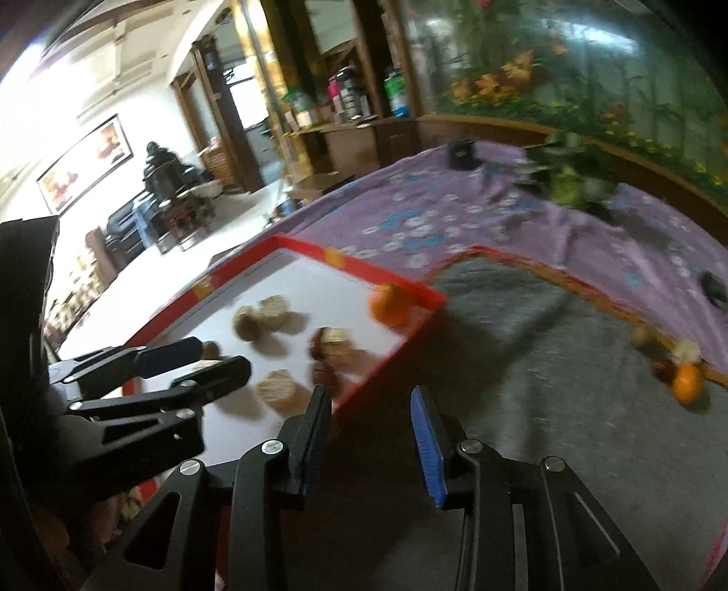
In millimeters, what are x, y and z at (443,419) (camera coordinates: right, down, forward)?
(26, 33, 90)

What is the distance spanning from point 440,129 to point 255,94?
3675 mm

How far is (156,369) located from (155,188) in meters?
3.157

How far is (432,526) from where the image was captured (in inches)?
4.88

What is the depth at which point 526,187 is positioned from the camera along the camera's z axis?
371 millimetres

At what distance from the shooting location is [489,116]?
0.954m

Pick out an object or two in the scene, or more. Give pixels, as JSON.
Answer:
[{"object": "grey mat", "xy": [607, 409]}]

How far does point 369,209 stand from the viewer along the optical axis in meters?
0.401

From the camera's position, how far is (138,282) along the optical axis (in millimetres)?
2361

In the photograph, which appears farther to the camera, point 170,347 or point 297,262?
point 297,262

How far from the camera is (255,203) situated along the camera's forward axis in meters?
2.873

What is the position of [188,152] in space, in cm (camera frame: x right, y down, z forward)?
(-290.1, -278.5, 323.4)

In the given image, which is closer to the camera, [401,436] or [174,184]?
[401,436]

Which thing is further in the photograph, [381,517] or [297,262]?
[297,262]

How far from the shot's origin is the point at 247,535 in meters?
0.043

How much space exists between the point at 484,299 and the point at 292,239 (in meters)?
0.233

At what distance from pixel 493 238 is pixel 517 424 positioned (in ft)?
0.713

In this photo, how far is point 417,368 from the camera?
196 millimetres
